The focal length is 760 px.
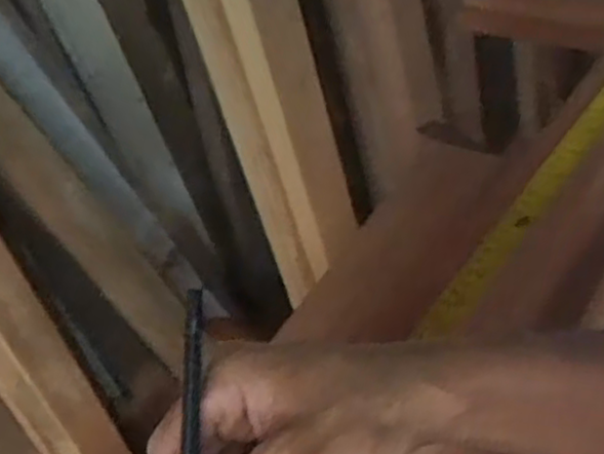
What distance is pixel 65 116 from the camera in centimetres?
112.6

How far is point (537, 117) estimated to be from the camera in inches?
56.68

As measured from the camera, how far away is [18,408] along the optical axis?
3.697 feet

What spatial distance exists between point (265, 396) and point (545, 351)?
0.438 feet

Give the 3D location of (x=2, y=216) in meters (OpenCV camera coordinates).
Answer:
(-0.463, -0.017, 1.146)

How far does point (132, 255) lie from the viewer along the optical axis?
4.061ft

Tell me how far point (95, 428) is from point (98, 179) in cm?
41.3

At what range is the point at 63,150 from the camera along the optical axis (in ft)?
3.658

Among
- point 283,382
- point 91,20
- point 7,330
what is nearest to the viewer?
point 283,382

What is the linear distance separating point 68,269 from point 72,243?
2.95 inches

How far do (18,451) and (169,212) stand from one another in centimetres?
52.7

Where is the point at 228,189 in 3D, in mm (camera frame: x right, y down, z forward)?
(-150, -74, 1532)

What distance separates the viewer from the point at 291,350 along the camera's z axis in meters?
0.350

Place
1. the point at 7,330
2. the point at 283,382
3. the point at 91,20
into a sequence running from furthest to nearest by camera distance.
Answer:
the point at 91,20, the point at 7,330, the point at 283,382

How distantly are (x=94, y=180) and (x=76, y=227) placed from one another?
80mm

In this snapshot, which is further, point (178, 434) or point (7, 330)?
point (7, 330)

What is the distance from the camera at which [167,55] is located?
1.294 meters

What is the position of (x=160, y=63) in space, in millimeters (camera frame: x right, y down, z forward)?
(-242, -277, 1297)

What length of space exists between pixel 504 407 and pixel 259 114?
0.902m

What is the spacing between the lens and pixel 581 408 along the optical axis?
35.8 cm

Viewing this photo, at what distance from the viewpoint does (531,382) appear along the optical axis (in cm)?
34.9

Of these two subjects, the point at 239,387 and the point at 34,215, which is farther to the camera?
the point at 34,215

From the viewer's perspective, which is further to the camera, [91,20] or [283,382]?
[91,20]
